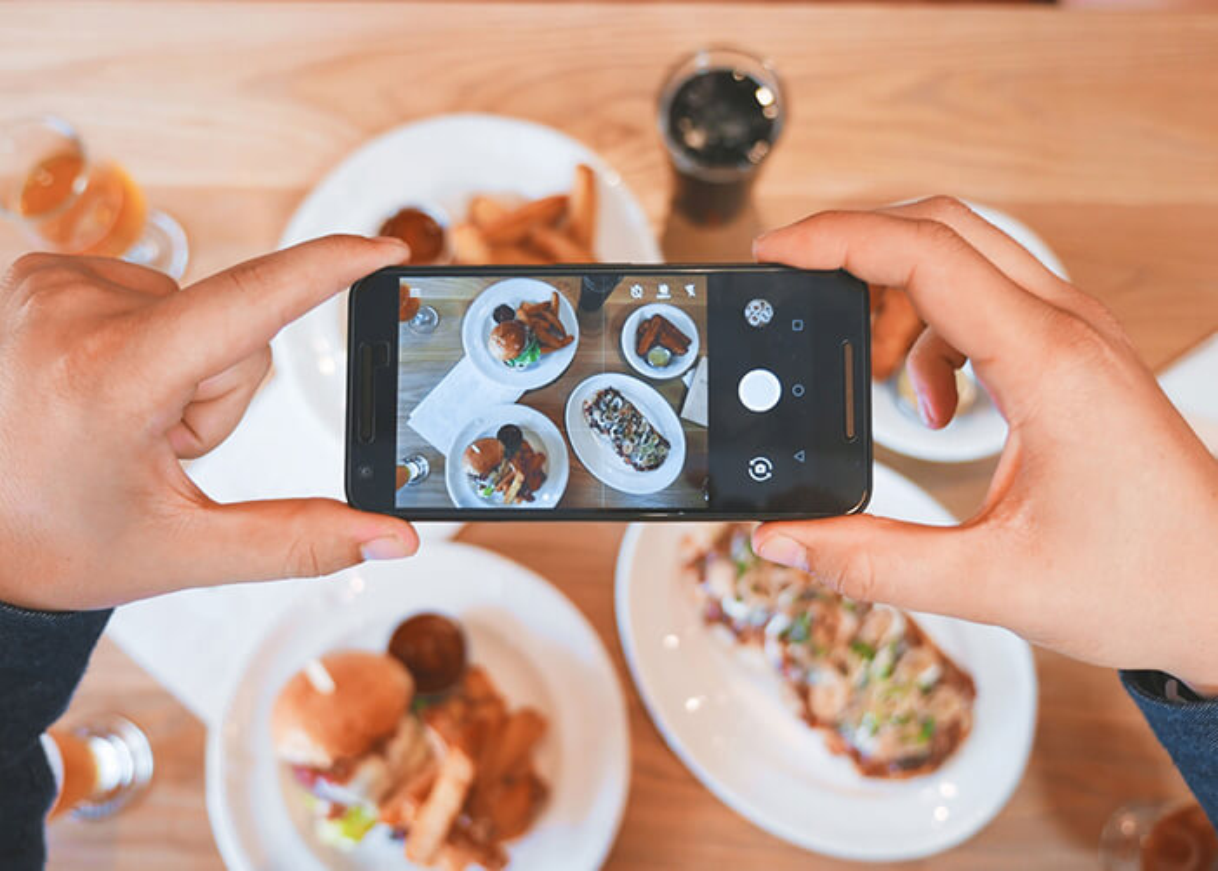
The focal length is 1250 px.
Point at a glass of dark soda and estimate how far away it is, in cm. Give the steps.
Position in the image: (718, 129)
Opposite edges: (704, 223), (732, 49)
Span in the image = sqrt((732 - 704)**2 + (223 - 49)**2) = 176 px
Real span ~ 12.1 cm
Depth = focal length * real span / span in the image = 1250 * 12.1 / 176 = 85.9 cm
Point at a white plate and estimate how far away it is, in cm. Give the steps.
Position in the image: (796, 755)
Opposite edges: (619, 633), (1012, 790)
Span in the image = sqrt((1012 - 619)**2 + (790 - 633)**2) = 423 px
Real span ~ 27.9 cm
Depth = focal length * real span / span in the image = 1250 * 27.9 / 423 = 82.4 cm
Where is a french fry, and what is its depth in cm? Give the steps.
Position in the image: (525, 219)
Opposite edges: (487, 239), (567, 199)
Span in the image = sqrt((567 - 487)**2 + (239 - 199)**2) = 89 px
Real span ~ 6.0 cm
Depth = focal length * real span / span in the image = 1250 * 6.0 / 89 = 84.3 cm
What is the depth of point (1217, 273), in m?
0.890
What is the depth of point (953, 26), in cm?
91.0
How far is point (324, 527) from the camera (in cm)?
63.8
